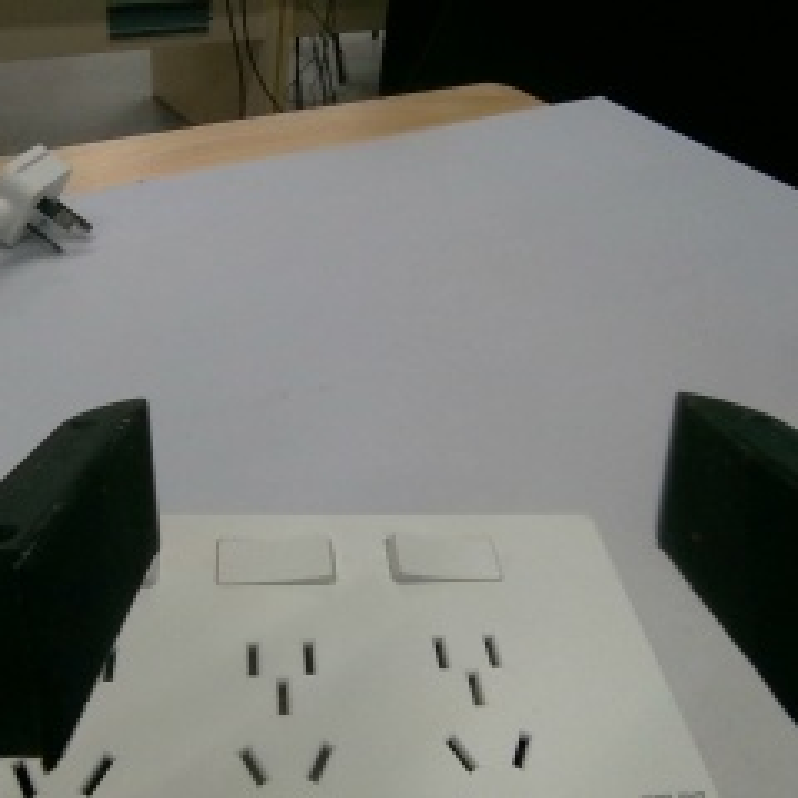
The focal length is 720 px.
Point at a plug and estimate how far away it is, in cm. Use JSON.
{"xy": [24, 207], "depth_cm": 29.3}
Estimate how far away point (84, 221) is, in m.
0.32
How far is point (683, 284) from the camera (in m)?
0.36
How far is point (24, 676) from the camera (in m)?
0.07
